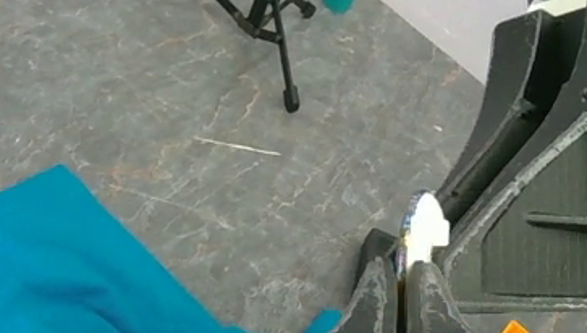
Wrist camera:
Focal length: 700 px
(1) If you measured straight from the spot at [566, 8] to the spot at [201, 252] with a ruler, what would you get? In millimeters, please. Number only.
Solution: 307
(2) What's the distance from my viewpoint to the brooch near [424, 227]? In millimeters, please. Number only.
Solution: 157
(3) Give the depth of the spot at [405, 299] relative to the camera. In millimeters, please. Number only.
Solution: 123
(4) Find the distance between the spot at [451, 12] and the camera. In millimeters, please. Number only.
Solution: 860
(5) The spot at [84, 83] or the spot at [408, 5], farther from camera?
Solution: spot at [408, 5]
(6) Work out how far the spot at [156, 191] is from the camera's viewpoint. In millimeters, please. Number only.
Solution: 507
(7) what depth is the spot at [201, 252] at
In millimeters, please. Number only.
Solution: 479
